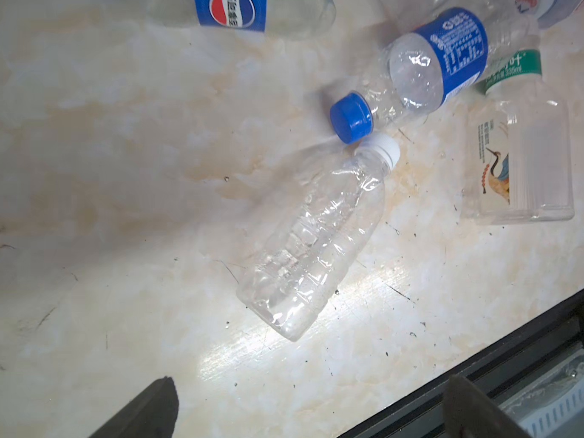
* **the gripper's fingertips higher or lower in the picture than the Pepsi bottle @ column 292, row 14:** lower
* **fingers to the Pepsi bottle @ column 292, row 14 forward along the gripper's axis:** 20.4 cm
